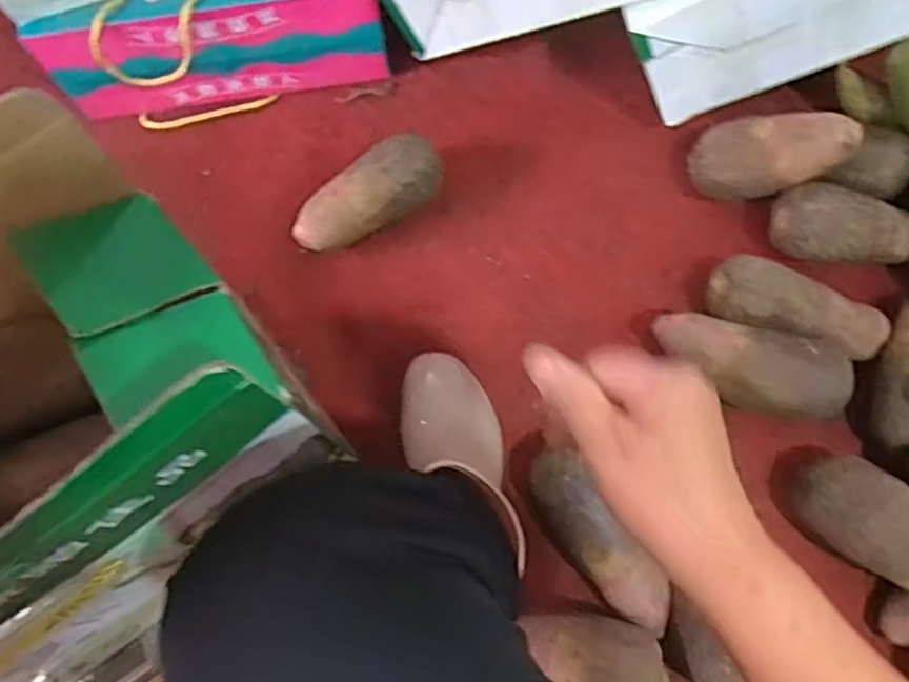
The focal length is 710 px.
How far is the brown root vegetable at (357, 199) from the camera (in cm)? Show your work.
Endpoints: (293, 238), (437, 152)
Physical span ≈ 16.9 cm
Apparent span = √((437 − 293)² + (238 − 152)²) = 168 px
Depth = focal length × physical span / apparent span = 710 × 16.9 / 168 = 71.4 cm
